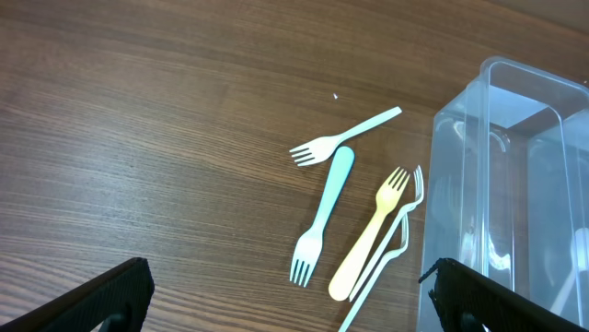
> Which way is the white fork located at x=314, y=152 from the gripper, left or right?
Right, that's it.
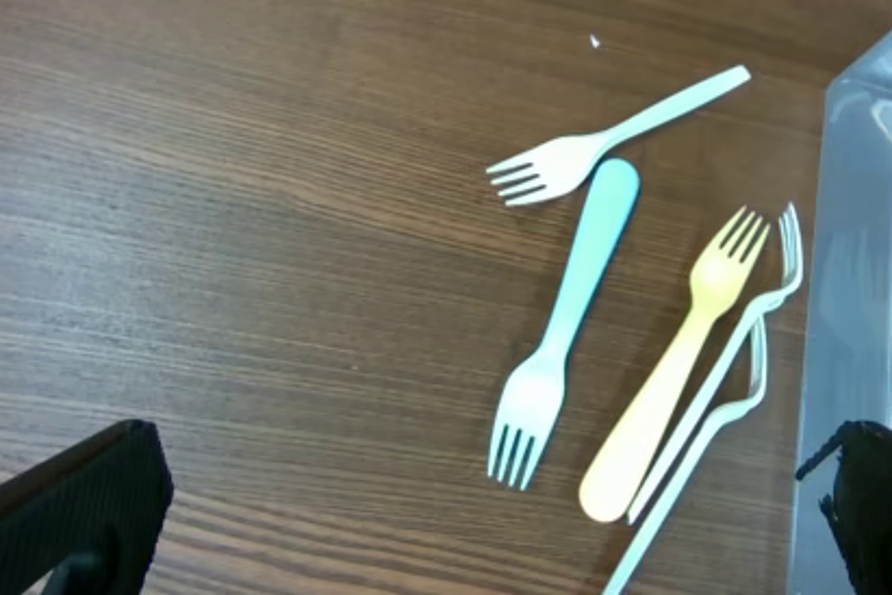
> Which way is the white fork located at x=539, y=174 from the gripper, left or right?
Right, that's it.
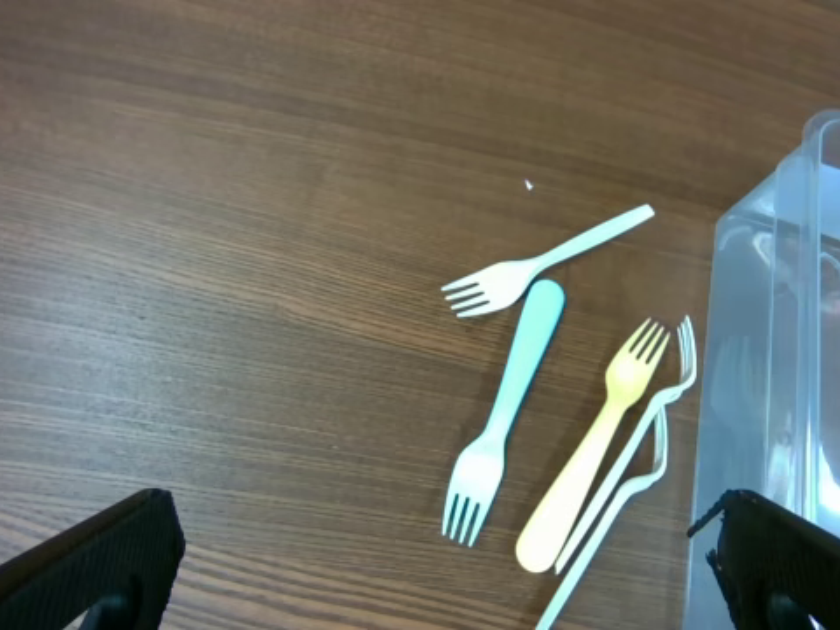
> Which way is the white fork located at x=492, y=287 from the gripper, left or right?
Right, that's it.
